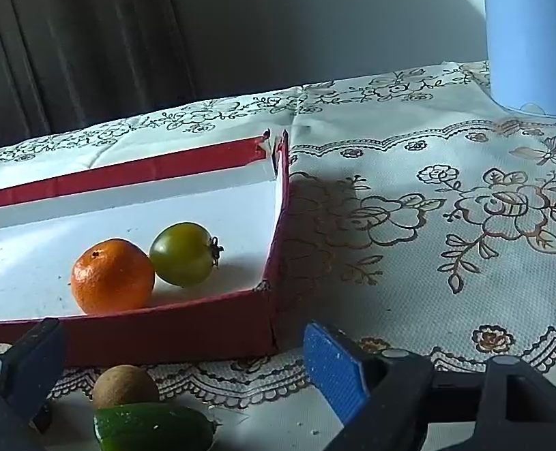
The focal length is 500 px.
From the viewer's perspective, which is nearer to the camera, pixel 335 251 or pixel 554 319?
pixel 554 319

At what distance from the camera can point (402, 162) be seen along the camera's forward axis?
0.377 meters

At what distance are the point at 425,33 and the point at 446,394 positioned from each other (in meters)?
1.048

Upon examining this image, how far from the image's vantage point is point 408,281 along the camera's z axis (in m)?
0.245

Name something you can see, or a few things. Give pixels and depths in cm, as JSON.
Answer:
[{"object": "shallow red box", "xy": [164, 338], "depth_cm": 20.8}, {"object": "green tomato", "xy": [185, 254], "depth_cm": 25.9}, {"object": "floral tablecloth", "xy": [499, 229], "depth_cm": 27.0}]

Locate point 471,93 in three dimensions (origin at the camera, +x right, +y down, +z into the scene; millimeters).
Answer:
(204, -132, 491)

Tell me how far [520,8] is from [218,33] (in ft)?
3.273

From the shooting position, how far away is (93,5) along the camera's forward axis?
3.709 ft

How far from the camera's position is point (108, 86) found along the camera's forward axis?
119.5 centimetres

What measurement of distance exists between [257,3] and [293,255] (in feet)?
3.429

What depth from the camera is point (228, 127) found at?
539mm

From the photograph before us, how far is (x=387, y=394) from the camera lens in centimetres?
8.3

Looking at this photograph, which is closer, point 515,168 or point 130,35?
point 515,168

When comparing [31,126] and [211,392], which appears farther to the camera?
[31,126]

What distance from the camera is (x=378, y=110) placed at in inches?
19.24

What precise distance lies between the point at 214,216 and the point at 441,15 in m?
0.850

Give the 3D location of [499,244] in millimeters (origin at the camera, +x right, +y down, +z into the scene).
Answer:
(121, 11, 259)

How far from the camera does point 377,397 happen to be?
0.082 meters
